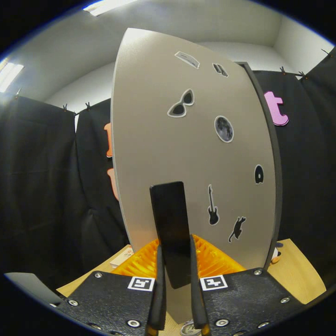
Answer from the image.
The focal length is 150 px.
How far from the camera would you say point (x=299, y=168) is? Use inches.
25.1 in.
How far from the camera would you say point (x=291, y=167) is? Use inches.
25.9 in.
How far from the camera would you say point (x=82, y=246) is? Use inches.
31.9 in.
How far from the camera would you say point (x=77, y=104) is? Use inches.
50.3 in.
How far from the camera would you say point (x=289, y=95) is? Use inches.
25.5 in.
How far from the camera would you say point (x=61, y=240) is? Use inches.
28.6 in.
